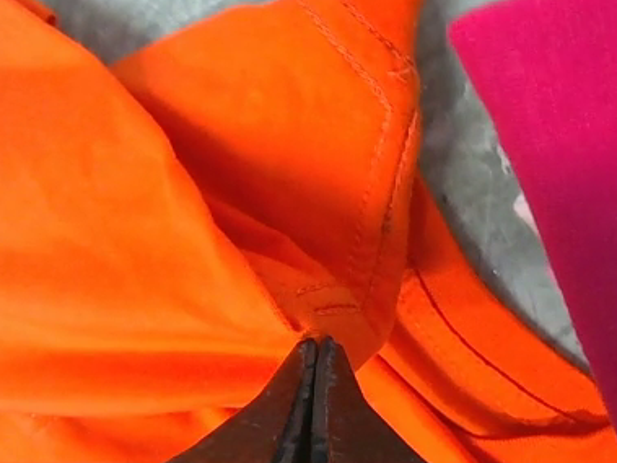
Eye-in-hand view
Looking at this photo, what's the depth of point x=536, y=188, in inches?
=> 3.4 inches
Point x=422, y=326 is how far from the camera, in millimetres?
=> 196 millimetres
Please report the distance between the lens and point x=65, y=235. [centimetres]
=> 17.3 centimetres
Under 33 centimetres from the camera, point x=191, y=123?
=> Yes
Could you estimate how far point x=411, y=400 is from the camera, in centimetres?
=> 19.7 centimetres
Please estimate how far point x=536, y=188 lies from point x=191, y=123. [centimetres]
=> 11.2 centimetres
